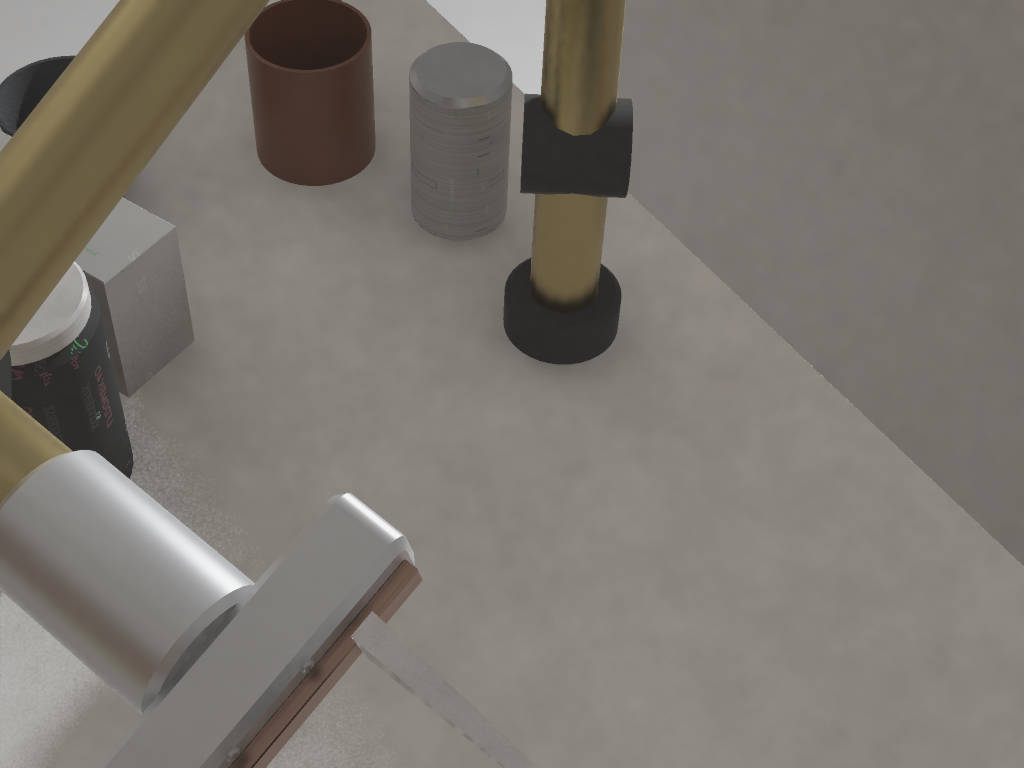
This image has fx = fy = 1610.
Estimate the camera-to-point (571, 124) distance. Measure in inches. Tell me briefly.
Maybe 35.4 inches.
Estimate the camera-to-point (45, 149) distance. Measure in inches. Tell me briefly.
Looks like 22.1 inches.
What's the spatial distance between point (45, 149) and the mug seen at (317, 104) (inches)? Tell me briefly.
Approximately 20.6 inches.
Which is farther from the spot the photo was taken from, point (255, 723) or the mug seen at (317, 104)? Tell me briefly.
The mug seen at (317, 104).
